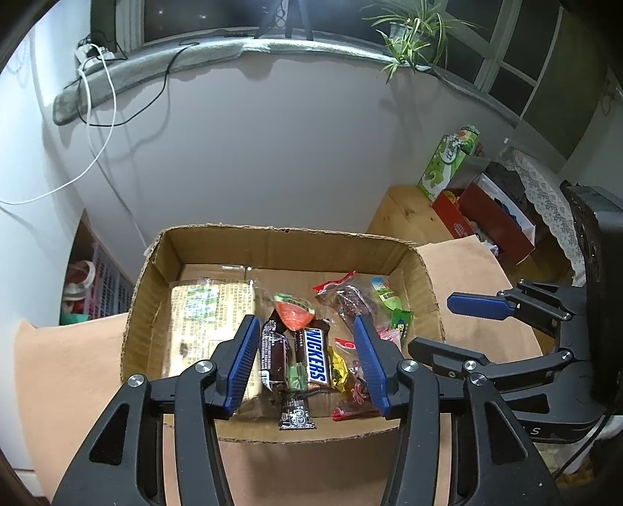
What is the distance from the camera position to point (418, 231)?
0.695 metres

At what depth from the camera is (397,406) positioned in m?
0.064

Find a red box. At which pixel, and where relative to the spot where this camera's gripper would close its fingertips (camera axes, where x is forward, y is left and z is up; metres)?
(490,217), offset (0.459, -0.586, 0.166)

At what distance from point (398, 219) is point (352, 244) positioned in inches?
24.21

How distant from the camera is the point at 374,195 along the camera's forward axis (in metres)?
0.802

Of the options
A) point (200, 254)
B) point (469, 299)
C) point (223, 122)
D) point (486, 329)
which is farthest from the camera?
point (223, 122)

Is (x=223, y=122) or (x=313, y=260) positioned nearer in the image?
(x=313, y=260)

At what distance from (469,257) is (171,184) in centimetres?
64.9

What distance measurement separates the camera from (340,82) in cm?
42.5

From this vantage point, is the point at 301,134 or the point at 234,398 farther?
the point at 301,134

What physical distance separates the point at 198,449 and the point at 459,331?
1.011 feet

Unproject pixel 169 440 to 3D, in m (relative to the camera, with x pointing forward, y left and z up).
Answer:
(0.146, 0.127, -0.167)

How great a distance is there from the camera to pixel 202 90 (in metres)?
0.352

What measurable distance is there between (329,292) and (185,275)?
0.155 metres

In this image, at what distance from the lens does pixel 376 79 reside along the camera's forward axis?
433mm

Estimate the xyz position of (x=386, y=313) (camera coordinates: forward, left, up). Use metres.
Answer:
(0.219, -0.077, -0.053)

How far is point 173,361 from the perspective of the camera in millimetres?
158

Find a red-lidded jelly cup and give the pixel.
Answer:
(294,313)

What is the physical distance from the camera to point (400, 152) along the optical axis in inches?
26.13

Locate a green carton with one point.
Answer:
[447,164]

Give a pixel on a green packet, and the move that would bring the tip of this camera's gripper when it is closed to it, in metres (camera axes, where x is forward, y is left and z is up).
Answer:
(391, 304), offset (0.095, -0.084, -0.010)

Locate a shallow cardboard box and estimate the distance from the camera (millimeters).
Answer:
[288,243], 228 millimeters

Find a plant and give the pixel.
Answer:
[412, 35]
